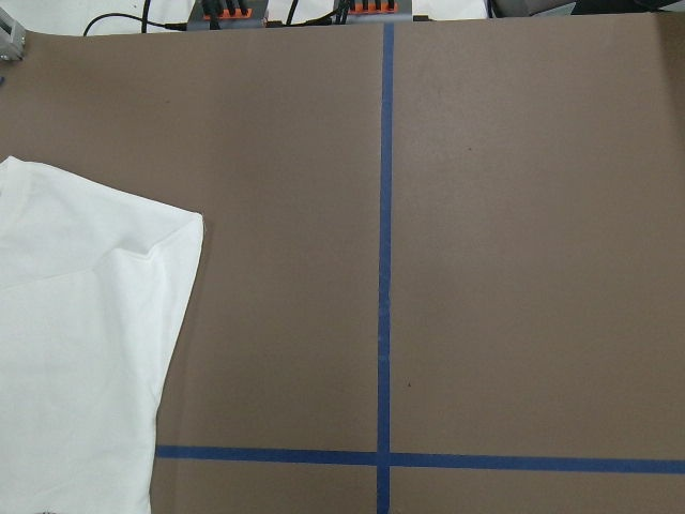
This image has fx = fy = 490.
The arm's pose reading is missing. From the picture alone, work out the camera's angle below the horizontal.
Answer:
about 76 deg
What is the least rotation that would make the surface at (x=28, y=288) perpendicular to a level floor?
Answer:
about 89 deg
